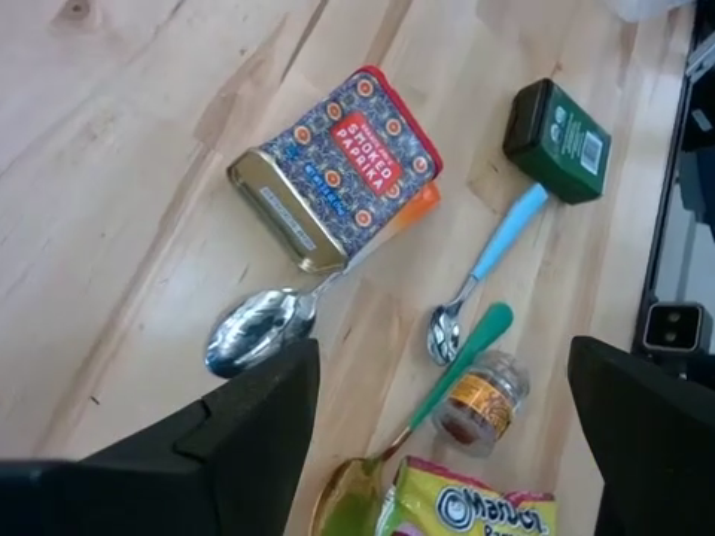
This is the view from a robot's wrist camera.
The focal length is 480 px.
<question>Moving the small spice jar near <474, 416> away from the photo's centre by pushing: which side is the pusher on, left or right?</question>
<answer>left</answer>
<question>Would pushing the green-handled spoon near <350, 496> to the right, as seen from the camera, move it toward the small spice jar near <474, 416>?</question>
<answer>yes</answer>
